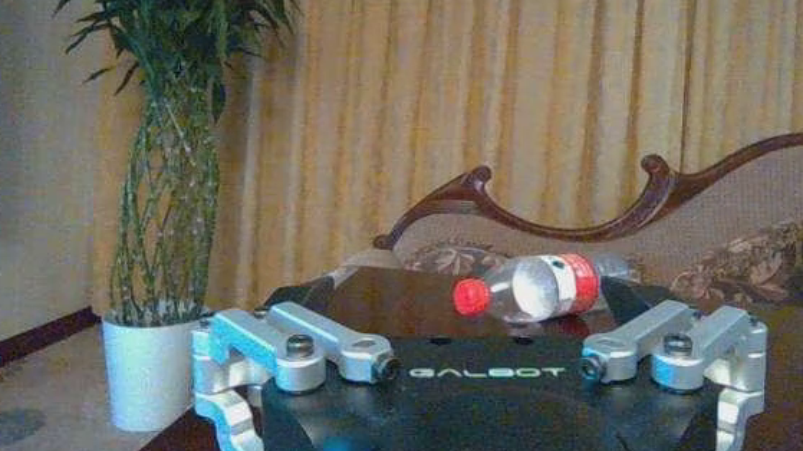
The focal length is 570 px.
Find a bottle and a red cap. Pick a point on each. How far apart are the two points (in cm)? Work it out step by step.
Bottle: at (535, 286), depth ~ 55.6 cm
Red cap: at (471, 292), depth ~ 51.3 cm
Difference in the image plane ~ 6.4 cm
Depth difference = 55.6 - 51.3 = 4.3 cm
Total distance = sqrt(difference in the image plane**2 + depth difference**2) = sqrt(6.4**2 + 4.3**2) = 7.7 cm
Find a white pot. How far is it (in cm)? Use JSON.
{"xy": [148, 358], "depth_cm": 175.6}
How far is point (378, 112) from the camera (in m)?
2.473
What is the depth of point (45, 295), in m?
2.367
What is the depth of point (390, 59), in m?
2.455
